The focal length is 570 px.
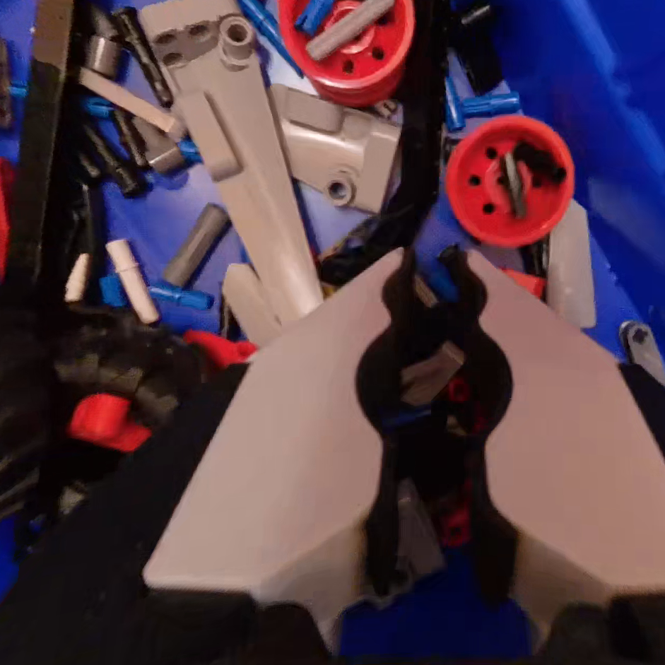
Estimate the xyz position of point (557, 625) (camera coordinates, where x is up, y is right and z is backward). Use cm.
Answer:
(-3.0, 2.4, -5.6)

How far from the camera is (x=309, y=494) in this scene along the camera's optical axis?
76 millimetres

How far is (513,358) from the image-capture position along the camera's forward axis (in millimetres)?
93

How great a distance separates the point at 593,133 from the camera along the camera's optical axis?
0.395 feet

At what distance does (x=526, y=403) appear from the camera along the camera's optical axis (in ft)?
0.277

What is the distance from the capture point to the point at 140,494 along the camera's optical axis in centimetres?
8.0

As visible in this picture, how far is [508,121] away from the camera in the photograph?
0.425 feet

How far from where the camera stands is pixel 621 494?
0.068 meters

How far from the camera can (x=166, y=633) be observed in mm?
64

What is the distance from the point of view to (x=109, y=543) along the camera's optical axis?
75mm
